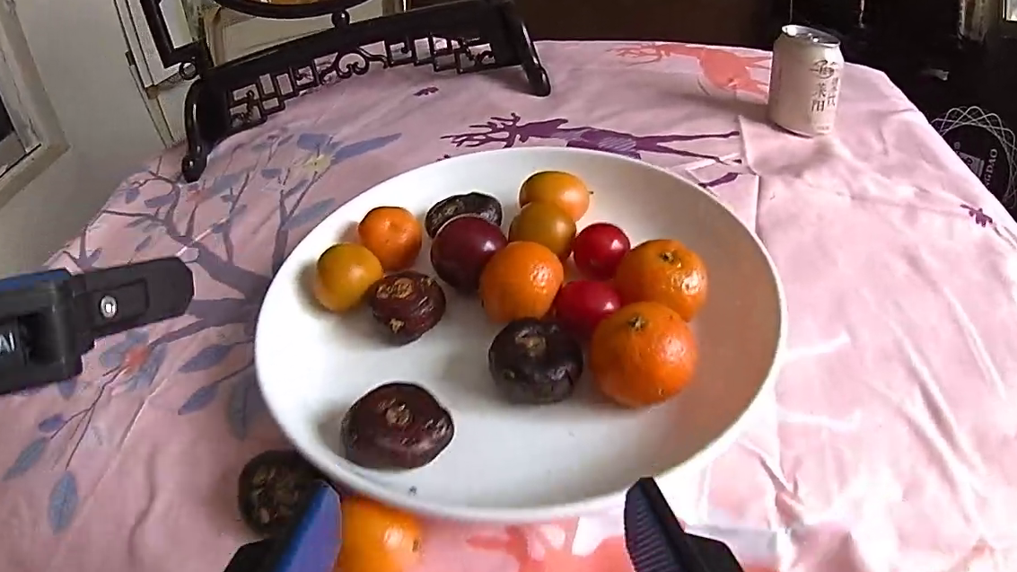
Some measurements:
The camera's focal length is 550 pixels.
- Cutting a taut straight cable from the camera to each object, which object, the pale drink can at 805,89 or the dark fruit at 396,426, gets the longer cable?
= the pale drink can
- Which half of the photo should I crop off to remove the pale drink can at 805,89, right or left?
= right
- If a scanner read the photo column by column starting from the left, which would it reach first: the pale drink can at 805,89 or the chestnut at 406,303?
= the chestnut
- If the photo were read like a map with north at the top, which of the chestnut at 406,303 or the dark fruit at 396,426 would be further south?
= the dark fruit
